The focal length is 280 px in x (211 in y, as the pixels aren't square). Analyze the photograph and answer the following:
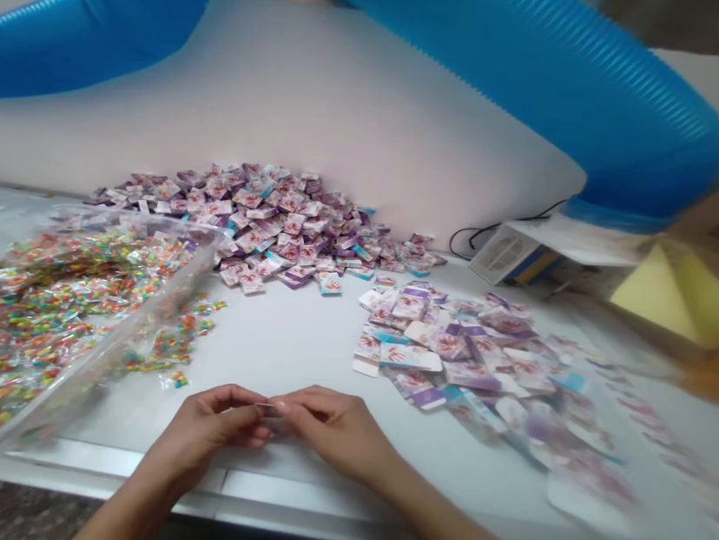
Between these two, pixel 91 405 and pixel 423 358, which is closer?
pixel 91 405

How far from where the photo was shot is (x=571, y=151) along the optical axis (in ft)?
1.88

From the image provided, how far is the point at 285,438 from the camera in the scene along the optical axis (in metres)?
0.30

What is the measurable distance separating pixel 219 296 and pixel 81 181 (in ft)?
2.34

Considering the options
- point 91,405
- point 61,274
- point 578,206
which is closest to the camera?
point 91,405

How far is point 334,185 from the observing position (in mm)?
732

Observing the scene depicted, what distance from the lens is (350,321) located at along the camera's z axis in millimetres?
512

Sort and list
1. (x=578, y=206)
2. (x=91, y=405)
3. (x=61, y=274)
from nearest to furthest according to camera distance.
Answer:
(x=91, y=405) → (x=61, y=274) → (x=578, y=206)

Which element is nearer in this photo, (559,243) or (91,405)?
(91,405)

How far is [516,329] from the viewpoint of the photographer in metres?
0.53

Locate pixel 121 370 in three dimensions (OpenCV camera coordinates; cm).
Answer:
(-30.3, 17.3, 29.7)

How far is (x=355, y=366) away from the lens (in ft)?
1.41

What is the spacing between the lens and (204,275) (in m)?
0.48

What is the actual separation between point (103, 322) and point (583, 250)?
84.7 cm

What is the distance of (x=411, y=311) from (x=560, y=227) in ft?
1.29

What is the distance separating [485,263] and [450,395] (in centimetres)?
52.1

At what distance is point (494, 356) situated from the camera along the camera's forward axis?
0.46m

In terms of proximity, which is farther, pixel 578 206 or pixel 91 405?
pixel 578 206

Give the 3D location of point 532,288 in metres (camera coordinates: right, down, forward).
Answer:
(0.418, 0.061, 0.810)

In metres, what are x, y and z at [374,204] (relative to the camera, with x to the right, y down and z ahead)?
(0.033, -0.240, 0.786)

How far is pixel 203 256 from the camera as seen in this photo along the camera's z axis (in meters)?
0.42

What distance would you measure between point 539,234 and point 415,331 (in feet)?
1.31

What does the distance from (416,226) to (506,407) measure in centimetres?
60.0
